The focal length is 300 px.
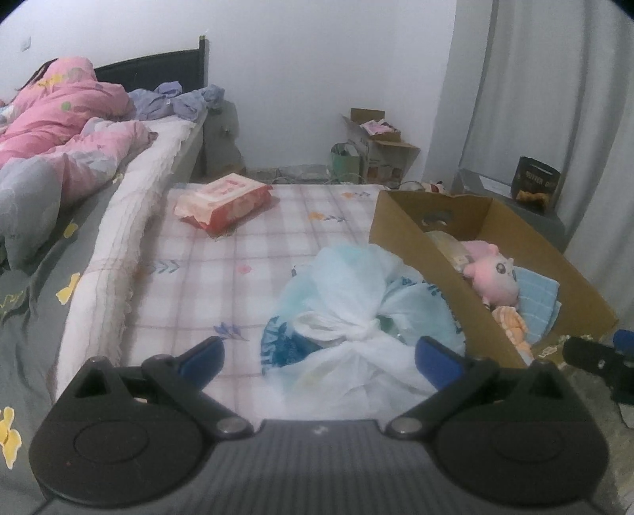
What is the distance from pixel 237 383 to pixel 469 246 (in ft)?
1.528

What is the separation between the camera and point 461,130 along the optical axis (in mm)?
1546

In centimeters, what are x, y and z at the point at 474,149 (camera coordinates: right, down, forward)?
(95.2, -73.3, 155.2)

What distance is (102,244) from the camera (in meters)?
0.374

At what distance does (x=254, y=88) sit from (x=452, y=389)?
2.047m

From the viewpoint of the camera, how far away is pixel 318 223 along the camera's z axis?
59.3 cm

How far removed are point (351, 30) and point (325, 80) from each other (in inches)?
16.54

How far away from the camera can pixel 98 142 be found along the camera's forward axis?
65.8 centimetres

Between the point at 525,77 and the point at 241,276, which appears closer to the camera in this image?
the point at 241,276

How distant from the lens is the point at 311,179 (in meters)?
1.924

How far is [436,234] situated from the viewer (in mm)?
510

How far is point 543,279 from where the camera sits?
0.352 m

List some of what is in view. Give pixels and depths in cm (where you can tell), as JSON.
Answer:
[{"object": "red-and-pink tissue pack", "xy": [224, 199], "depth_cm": 53.2}, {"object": "cardboard box", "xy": [396, 221], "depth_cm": 42.2}, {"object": "pink quilt", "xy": [60, 130]}, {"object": "pink plush doll", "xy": [493, 277], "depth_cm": 38.5}, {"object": "knotted pale blue plastic bag", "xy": [356, 313], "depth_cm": 28.2}]

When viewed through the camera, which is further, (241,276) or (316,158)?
(316,158)

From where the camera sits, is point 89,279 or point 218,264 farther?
point 218,264

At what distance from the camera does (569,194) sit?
3.292ft

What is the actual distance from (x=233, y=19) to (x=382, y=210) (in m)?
1.824

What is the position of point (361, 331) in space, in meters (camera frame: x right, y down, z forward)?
(0.038, 0.059, 0.267)
